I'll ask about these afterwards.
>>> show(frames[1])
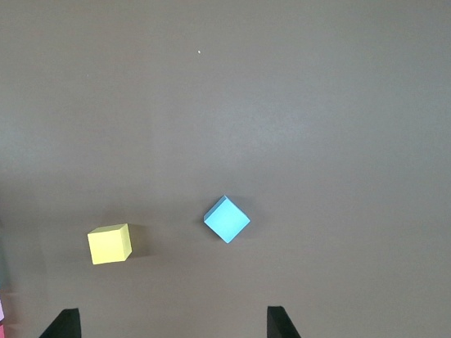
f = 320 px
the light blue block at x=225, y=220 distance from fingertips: 42.0 centimetres
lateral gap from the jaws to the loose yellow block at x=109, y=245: Left: 14.3 centimetres
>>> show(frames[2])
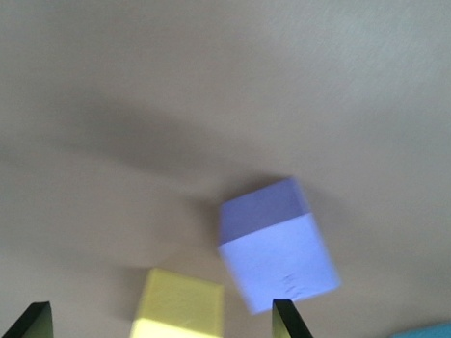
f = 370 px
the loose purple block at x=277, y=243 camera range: 23.5 centimetres
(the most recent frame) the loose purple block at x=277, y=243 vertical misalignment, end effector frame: Up: 0.6 centimetres
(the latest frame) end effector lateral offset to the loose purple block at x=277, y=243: Right: 6.8 centimetres
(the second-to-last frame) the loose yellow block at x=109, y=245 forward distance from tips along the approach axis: 41.9 centimetres
